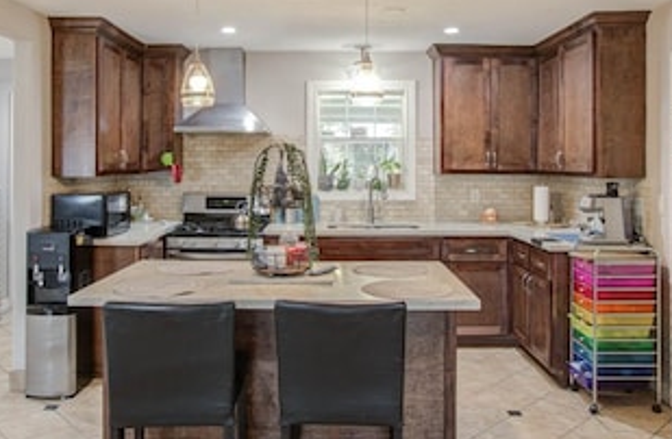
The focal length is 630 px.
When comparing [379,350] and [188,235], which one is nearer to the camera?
[379,350]

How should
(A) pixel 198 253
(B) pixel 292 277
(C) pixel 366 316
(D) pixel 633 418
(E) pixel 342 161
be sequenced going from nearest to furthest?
(C) pixel 366 316 < (B) pixel 292 277 < (D) pixel 633 418 < (A) pixel 198 253 < (E) pixel 342 161

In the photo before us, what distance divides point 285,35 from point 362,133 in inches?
48.0

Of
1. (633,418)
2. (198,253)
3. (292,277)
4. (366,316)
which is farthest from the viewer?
(198,253)

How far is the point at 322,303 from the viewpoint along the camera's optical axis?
7.71ft

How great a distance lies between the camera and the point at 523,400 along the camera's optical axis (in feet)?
13.2

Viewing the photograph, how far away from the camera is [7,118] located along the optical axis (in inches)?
228

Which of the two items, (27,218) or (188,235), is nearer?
(27,218)

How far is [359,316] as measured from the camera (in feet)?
7.19

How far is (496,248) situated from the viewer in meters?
4.98

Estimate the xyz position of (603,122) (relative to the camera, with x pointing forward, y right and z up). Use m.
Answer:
(4.27, 1.78, 0.66)

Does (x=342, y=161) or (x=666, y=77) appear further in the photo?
(x=342, y=161)

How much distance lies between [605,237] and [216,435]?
285 cm

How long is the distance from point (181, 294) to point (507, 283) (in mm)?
3164

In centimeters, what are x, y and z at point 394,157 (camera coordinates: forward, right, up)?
(566, 52, 57)

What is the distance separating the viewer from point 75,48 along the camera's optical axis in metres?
4.20

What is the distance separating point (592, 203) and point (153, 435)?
3209mm

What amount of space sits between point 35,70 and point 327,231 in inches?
94.4

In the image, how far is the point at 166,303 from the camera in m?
2.30

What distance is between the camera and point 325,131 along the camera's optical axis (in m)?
5.63

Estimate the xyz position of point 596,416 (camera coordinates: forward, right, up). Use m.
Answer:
(3.84, 1.50, -1.12)

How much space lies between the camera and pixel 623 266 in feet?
12.8

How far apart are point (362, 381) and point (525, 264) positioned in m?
2.81
